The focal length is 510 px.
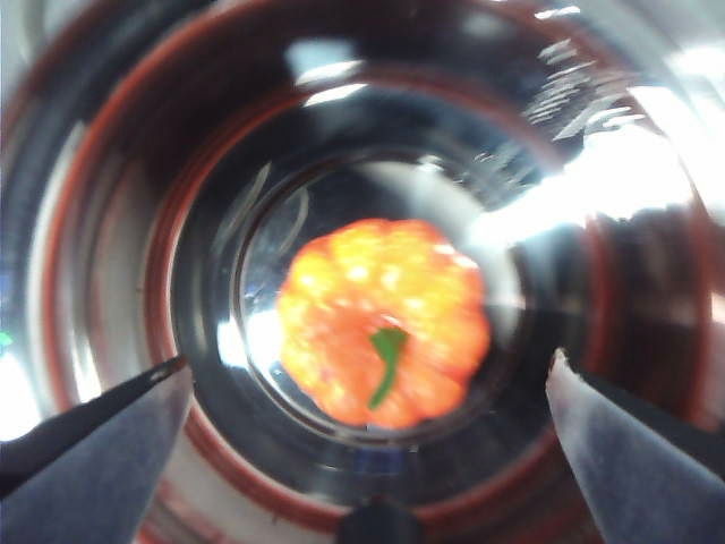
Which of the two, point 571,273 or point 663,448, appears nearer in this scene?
point 663,448

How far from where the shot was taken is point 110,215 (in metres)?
0.182

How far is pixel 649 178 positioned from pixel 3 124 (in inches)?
8.01

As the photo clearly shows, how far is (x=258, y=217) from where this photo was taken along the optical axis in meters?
0.232

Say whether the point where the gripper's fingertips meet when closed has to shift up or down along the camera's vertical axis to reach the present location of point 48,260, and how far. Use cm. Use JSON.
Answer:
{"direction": "up", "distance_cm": 2.9}

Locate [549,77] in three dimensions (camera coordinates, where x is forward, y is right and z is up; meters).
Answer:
(0.177, 0.062, 0.067)

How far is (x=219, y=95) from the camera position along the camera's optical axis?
0.625 ft

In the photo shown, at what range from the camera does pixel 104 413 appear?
9.3 centimetres

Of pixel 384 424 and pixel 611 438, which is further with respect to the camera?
pixel 384 424

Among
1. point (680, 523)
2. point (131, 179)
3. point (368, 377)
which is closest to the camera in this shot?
point (680, 523)

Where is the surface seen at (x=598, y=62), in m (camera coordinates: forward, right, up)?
(0.161, 0.071, 0.065)

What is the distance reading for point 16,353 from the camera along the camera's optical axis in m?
0.156

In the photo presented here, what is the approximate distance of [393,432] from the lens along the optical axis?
21.9cm

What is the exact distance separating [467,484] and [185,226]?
0.512 feet

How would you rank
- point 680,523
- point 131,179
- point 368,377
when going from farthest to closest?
point 131,179 → point 368,377 → point 680,523

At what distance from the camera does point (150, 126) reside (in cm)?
18.2

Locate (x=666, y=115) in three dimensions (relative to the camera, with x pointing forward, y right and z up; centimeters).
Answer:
(15.7, 9.0, 4.8)

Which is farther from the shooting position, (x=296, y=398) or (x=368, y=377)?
(x=296, y=398)

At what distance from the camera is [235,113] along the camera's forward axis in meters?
0.201

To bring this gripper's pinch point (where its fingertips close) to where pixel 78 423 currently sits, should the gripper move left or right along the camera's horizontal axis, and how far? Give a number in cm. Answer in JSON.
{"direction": "left", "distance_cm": 5.1}

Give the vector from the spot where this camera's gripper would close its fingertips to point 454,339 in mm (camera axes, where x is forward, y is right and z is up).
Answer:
(34, 27, 3)

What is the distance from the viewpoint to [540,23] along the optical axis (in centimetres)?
16.2

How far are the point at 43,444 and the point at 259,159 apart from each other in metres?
0.157

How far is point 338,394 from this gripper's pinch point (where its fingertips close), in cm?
3.9

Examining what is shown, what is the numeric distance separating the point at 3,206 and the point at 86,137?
0.033m

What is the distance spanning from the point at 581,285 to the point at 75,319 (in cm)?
18.9

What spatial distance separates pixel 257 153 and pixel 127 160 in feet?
0.174
